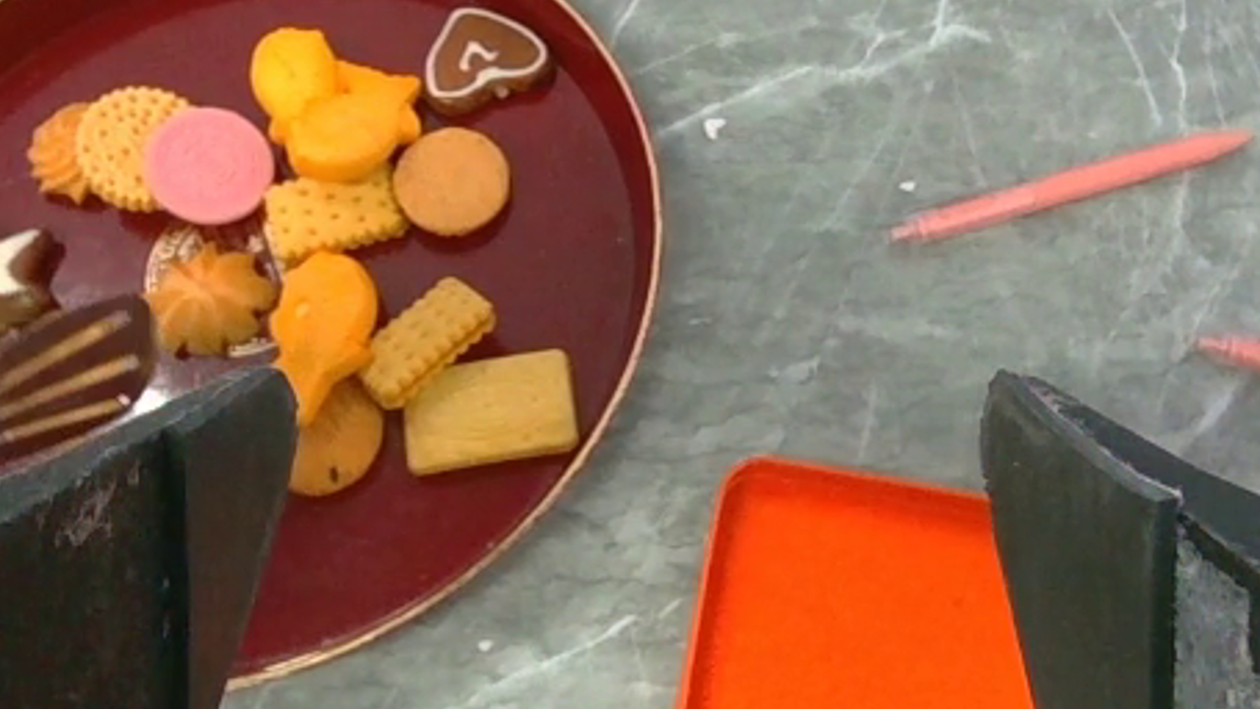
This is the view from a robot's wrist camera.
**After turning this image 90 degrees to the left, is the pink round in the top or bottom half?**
bottom

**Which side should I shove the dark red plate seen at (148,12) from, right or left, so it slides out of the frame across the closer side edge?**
right

